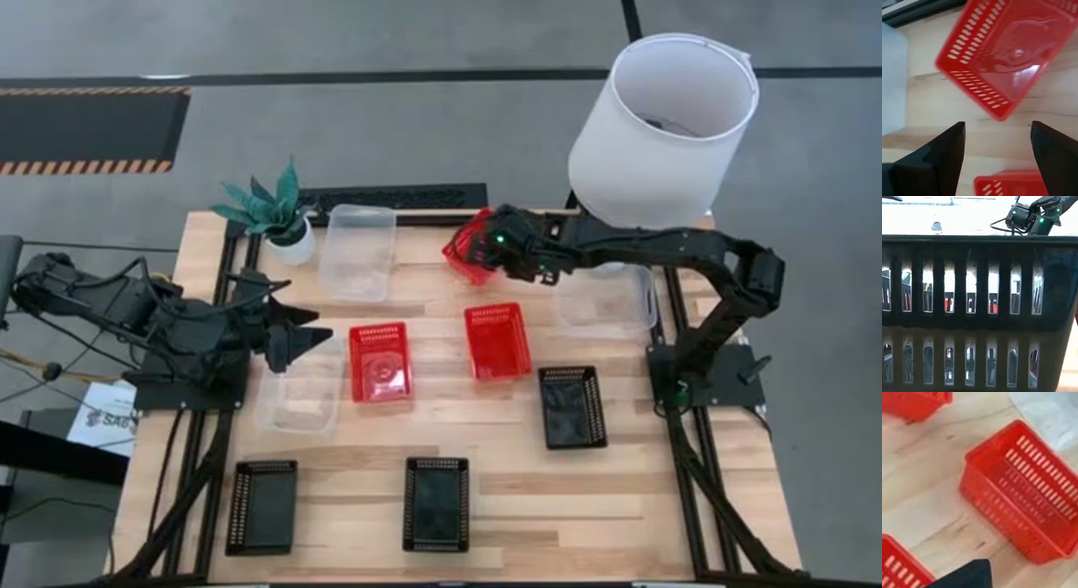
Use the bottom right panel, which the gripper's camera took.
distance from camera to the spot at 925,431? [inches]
Maybe 20.7 in.
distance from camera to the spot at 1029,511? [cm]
Maybe 52.6 cm.
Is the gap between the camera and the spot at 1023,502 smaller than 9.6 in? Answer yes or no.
no
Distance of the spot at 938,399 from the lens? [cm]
Maybe 48.6 cm.
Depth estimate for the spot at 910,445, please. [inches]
About 19.8 in.
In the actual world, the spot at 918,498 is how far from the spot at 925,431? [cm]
9.5 cm
